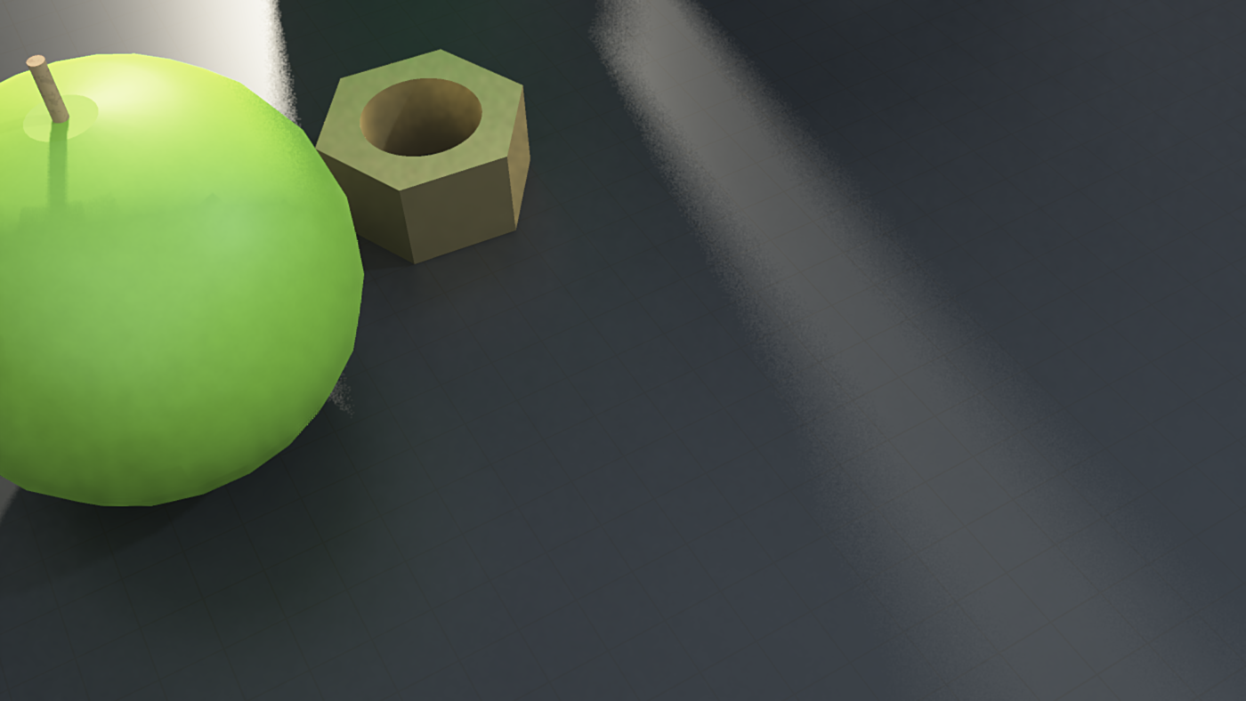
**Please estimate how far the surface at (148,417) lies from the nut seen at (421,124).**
about 11.2 centimetres

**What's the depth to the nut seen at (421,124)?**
about 28.2 centimetres

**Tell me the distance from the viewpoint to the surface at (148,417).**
about 19.0 centimetres

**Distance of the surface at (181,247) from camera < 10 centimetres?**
no

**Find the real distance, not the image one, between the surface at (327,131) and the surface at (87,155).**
about 8.0 centimetres

